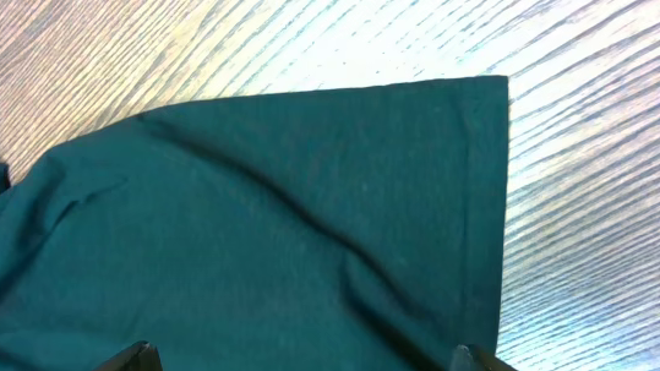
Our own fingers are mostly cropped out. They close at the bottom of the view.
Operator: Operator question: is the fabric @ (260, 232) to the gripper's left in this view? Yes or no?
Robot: yes
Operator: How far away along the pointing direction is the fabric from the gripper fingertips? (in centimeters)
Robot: 14.4 cm
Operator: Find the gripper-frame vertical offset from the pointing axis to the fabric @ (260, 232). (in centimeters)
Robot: 3.6 cm down
